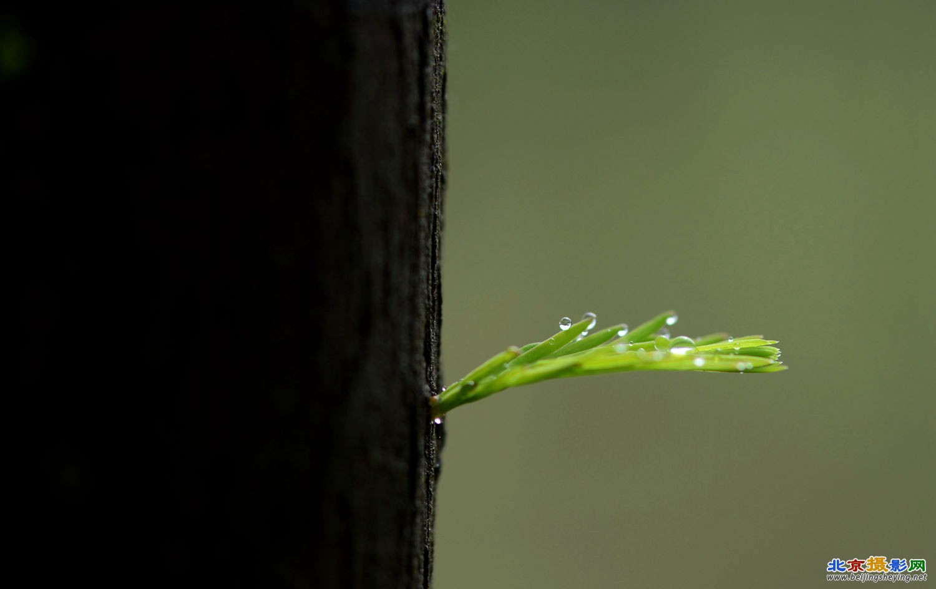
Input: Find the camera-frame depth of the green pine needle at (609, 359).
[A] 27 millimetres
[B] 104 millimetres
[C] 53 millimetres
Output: B
